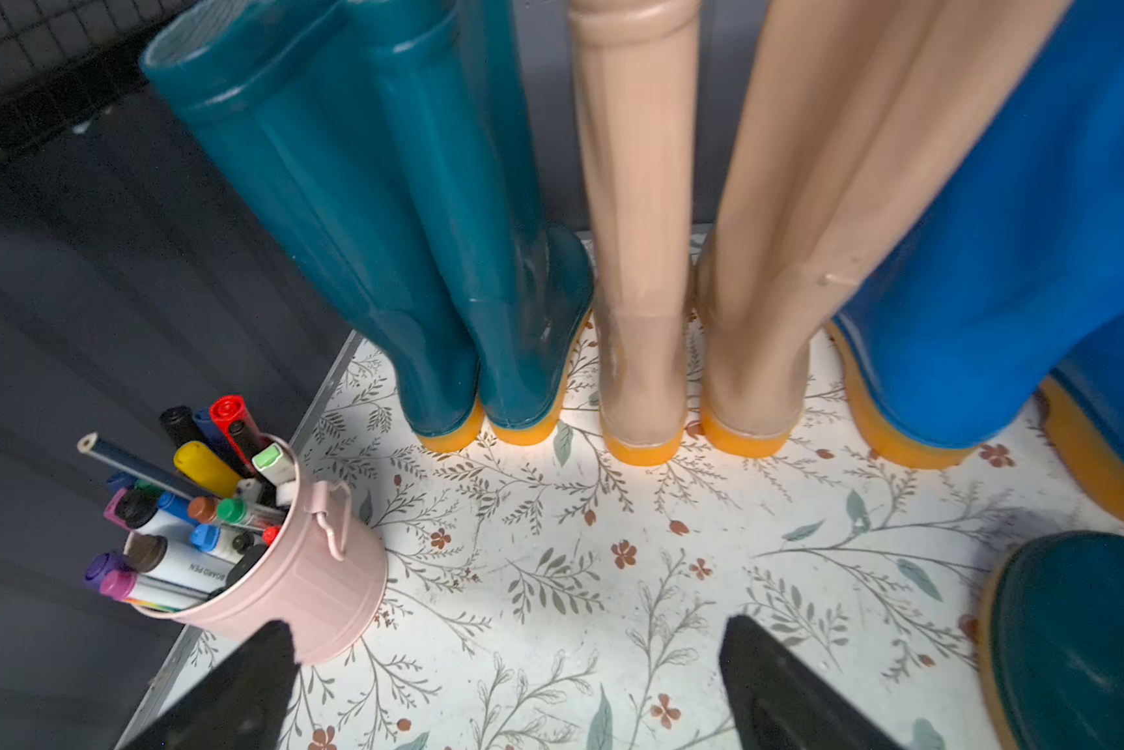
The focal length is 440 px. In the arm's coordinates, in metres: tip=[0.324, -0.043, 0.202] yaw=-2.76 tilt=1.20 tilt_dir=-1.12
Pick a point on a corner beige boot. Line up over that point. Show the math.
Corner beige boot: at (879, 88)
Going straight down, the gripper lands at: (570, 736)
Offset right in the image ≈ 0.129 m
Offset up in the image ≈ 0.134 m
Image right, in the arm's axes = (cos(yaw), sin(yaw)) = (cos(-2.76), sin(-2.76)) = (-0.928, -0.372)
Image up, in the arm's axes = (-sin(yaw), cos(yaw)) = (0.372, -0.928)
Move = offset right × image right + offset up × image up = 0.129 × (-0.928, -0.372) + 0.134 × (0.372, -0.928) = (-0.070, -0.172) m
Goal = tip + move = (0.324, -0.043) + (-0.070, -0.172) = (0.254, -0.215) m
Length of the move = √((-0.070)² + (-0.172)²) = 0.186 m
Lined up to begin with (within 0.02 m)? 0.186 ≥ 0.02, so no
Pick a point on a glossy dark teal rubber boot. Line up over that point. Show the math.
Glossy dark teal rubber boot: at (258, 72)
Going straight down, the gripper lands at: (570, 736)
Offset right in the image ≈ -0.069 m
Offset up in the image ≈ 0.146 m
Image right, in the arm's axes = (cos(yaw), sin(yaw)) = (cos(-2.76), sin(-2.76)) = (-0.928, -0.372)
Image up, in the arm's axes = (-sin(yaw), cos(yaw)) = (0.372, -0.928)
Move = offset right × image right + offset up × image up = -0.069 × (-0.928, -0.372) + 0.146 × (0.372, -0.928) = (0.118, -0.110) m
Goal = tip + move = (0.324, -0.043) + (0.118, -0.110) = (0.442, -0.153) m
Length of the move = √(0.118² + (-0.110)²) = 0.161 m
Lined up to begin with (within 0.02 m)? 0.161 ≥ 0.02, so no
